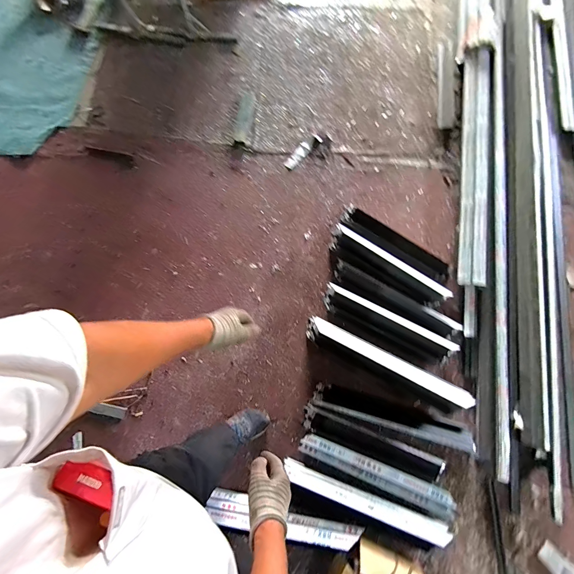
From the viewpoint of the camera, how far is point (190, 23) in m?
1.799

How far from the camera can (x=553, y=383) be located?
122.0 cm

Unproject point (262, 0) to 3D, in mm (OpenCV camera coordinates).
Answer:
(-153, -1802, 1875)

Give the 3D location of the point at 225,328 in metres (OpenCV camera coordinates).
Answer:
(-0.111, 0.075, 0.541)

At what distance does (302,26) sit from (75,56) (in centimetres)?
141.3

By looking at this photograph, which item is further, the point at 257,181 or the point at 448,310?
the point at 257,181

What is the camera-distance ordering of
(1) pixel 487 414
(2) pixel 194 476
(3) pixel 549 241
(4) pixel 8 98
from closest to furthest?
1. (2) pixel 194 476
2. (1) pixel 487 414
3. (3) pixel 549 241
4. (4) pixel 8 98

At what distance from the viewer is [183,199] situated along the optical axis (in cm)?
153.7

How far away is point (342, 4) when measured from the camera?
1.900 meters

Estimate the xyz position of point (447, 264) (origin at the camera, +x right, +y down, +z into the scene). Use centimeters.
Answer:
(75.3, -10.4, 139.5)

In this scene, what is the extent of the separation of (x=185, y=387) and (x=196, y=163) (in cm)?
114.3

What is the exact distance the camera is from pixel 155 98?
1.677 meters

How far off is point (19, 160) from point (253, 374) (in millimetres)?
1830

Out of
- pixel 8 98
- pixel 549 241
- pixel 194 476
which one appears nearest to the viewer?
pixel 194 476

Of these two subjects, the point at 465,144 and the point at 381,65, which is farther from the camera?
the point at 381,65

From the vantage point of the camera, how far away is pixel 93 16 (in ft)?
6.243

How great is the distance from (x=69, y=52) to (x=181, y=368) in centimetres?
207.8

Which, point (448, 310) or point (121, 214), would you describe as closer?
point (448, 310)

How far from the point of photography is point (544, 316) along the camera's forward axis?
1281 mm

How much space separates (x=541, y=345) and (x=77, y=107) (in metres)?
2.653

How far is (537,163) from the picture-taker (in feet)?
4.945

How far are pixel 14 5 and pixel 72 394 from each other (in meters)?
2.745

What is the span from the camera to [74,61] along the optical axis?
1.847 meters
